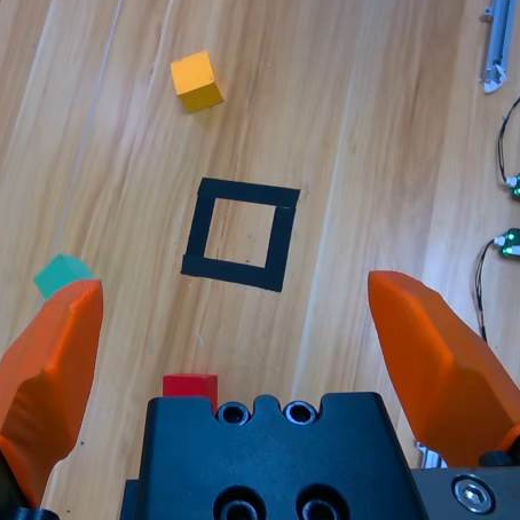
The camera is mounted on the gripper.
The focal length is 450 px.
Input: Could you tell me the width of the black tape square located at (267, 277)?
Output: My estimate is 3.9 inches.
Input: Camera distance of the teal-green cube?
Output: The teal-green cube sits about 17.7 inches away.
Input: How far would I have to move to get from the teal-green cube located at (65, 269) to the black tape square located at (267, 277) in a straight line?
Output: About 7.9 inches, straight-line.
